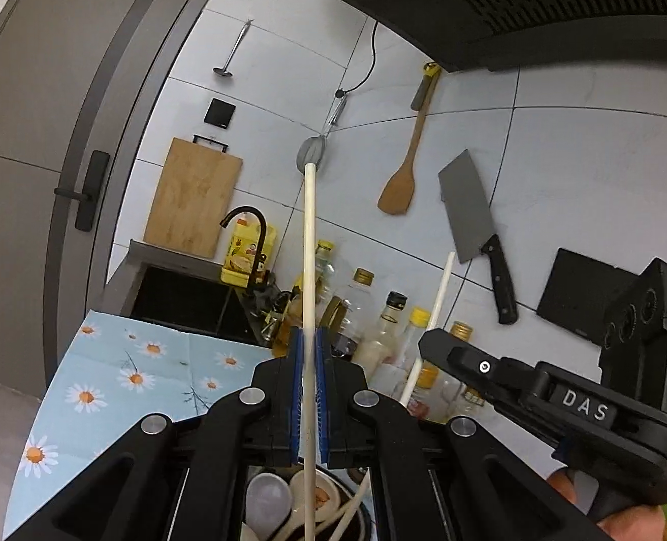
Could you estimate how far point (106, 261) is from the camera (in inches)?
35.21

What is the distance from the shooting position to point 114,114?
2.504ft

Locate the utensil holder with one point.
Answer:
(304, 523)

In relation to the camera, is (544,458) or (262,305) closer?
(544,458)

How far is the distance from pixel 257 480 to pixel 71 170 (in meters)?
1.117

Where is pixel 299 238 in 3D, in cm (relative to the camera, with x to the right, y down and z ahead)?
(-10.9, -10.3, 101.6)

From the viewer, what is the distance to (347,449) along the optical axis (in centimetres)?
6.8

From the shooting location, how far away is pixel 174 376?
452 millimetres

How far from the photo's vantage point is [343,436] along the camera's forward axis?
7.1 centimetres

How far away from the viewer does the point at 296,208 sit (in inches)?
44.17

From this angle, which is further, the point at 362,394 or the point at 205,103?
the point at 205,103

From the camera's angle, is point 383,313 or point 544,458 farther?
point 383,313

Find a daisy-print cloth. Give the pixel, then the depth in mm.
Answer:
[116,375], 377 mm

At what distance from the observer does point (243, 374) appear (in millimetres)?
555

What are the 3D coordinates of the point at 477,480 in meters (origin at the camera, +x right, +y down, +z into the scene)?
(0.031, 0.045, 0.051)

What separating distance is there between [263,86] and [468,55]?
0.742 metres

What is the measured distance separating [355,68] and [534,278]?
98.4cm

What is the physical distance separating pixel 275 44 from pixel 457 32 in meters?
0.769

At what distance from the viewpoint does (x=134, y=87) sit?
0.762 meters
